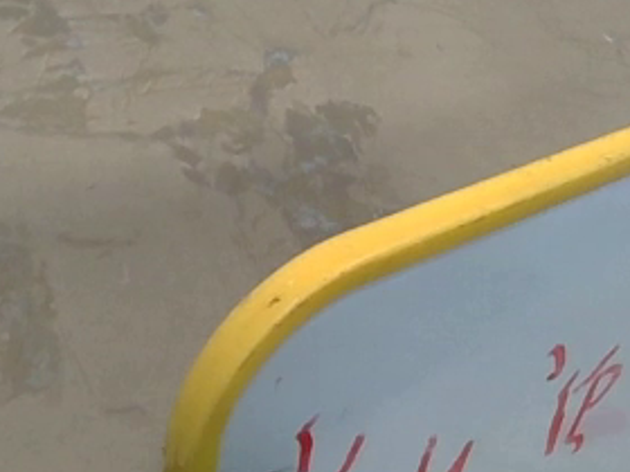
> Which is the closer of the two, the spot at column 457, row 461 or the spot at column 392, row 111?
The spot at column 457, row 461.
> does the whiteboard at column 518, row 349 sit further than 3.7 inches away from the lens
Yes.
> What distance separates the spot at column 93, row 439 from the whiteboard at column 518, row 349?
Approximately 9.3 inches.
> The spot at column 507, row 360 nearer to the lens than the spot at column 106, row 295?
Yes.
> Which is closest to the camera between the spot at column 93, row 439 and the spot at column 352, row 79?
The spot at column 93, row 439.
